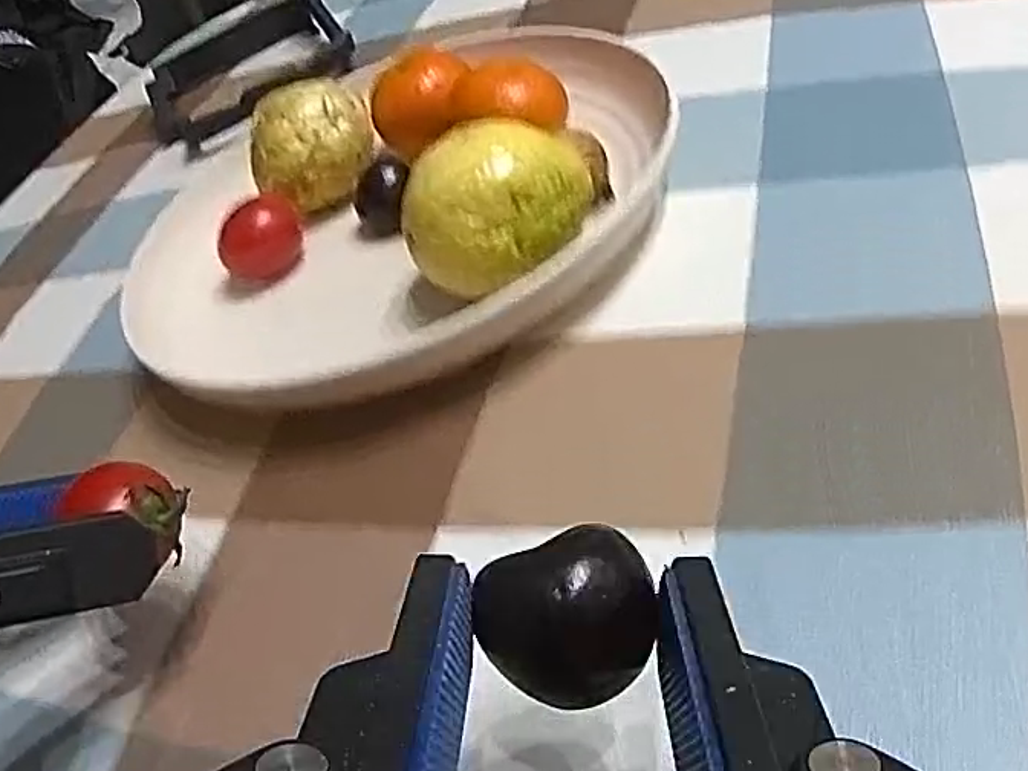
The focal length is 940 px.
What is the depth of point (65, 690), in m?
0.225
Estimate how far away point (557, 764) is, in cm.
17.7
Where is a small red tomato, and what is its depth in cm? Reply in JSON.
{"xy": [112, 488], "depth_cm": 19.6}
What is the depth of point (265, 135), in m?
0.342
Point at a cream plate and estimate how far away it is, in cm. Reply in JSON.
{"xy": [349, 322], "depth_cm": 30.7}
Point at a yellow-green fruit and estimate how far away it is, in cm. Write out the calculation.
Pixel: (502, 191)
Edges: (409, 245), (577, 152)
Apparent size = √((577 − 409)² + (245 − 152)²) = 192 px
True size ≈ 5.6 cm
Distance from the camera = focal length × true size ÷ apparent size = 940 × 5.6 ÷ 192 = 27.4 cm
